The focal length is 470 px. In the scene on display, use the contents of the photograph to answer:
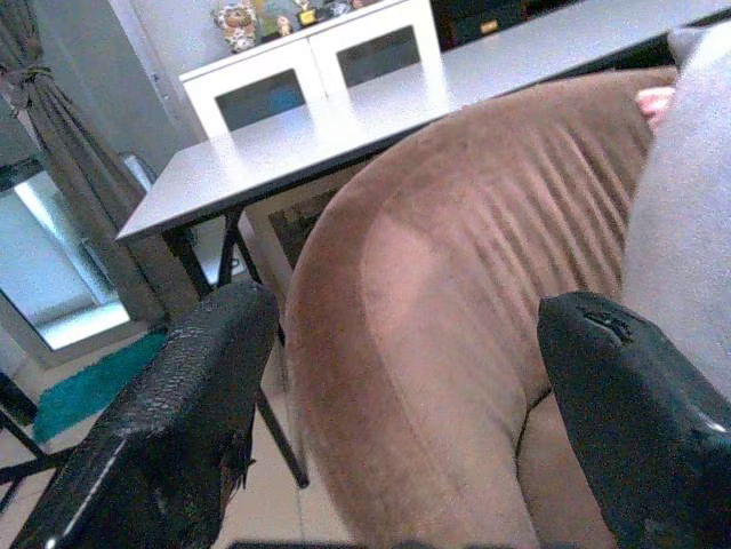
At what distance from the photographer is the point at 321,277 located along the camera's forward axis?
1.706ft

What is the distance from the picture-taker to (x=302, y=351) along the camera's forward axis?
477mm

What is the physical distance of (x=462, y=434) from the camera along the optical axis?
0.440 metres

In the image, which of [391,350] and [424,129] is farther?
[424,129]

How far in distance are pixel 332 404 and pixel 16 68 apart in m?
1.507

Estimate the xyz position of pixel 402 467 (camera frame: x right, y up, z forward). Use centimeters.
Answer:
(2.5, -16.4, 38.9)

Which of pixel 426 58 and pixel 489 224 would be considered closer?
pixel 489 224

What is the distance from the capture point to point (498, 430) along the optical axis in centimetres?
54.6

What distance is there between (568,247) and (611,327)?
0.617 metres

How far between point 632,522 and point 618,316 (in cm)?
3.2

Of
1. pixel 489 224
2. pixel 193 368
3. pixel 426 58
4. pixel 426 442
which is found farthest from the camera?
pixel 426 58

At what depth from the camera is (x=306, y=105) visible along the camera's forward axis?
4.059ft

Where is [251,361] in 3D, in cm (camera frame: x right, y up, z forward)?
(-2.2, -1.6, 8.3)

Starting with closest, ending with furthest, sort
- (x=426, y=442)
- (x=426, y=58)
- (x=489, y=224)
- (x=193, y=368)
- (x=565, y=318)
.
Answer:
(x=193, y=368), (x=565, y=318), (x=426, y=442), (x=489, y=224), (x=426, y=58)

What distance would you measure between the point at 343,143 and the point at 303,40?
557 mm

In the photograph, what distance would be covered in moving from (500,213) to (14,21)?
1.484m

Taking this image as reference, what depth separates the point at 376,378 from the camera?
0.430 m

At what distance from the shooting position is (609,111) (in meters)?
0.659

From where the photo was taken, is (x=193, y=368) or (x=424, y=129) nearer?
(x=193, y=368)

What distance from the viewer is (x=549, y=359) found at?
0.318 ft

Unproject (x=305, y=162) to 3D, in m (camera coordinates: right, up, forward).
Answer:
(-0.118, 0.189, 0.810)

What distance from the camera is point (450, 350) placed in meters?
0.512
